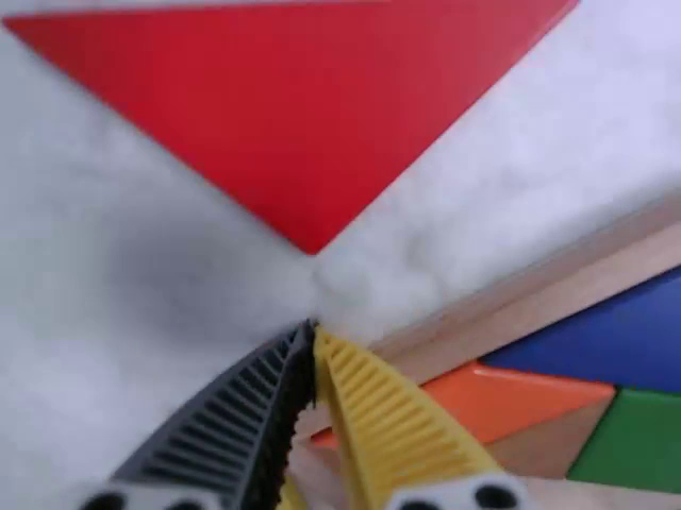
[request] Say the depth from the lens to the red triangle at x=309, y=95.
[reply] About 95 mm.
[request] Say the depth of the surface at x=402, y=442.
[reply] About 90 mm.
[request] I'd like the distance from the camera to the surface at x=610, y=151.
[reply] About 100 mm.
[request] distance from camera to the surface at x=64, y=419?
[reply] About 142 mm.
